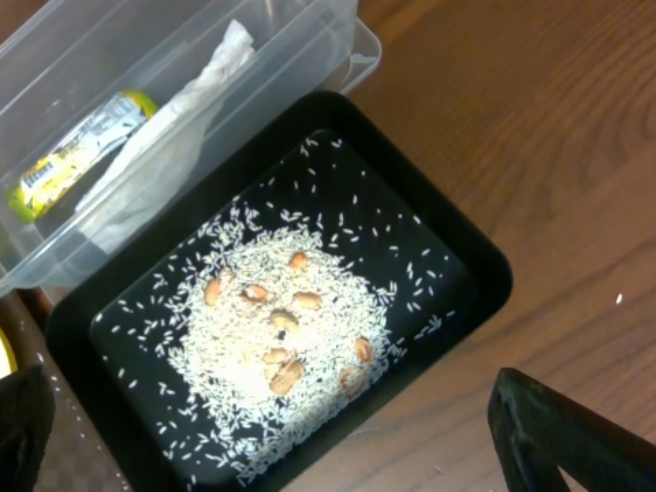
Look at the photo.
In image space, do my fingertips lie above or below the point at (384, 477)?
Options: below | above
above
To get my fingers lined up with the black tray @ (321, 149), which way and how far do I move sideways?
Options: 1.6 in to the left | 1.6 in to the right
1.6 in to the right
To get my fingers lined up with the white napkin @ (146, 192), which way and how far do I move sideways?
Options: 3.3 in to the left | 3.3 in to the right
3.3 in to the left
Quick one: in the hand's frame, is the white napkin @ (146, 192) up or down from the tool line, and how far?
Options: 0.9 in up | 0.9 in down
0.9 in down
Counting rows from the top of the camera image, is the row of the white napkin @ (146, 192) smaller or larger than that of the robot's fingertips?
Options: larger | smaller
smaller
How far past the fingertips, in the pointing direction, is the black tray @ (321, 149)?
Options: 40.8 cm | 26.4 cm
26.4 cm
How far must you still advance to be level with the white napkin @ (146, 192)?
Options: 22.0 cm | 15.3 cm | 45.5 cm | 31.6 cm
22.0 cm
